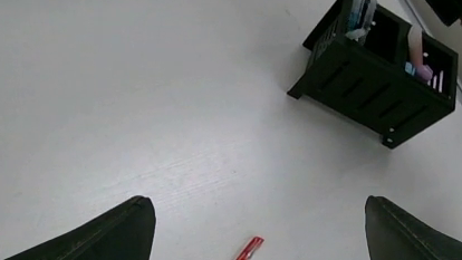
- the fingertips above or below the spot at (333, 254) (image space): above
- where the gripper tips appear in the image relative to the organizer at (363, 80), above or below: below
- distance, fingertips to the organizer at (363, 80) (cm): 44.2
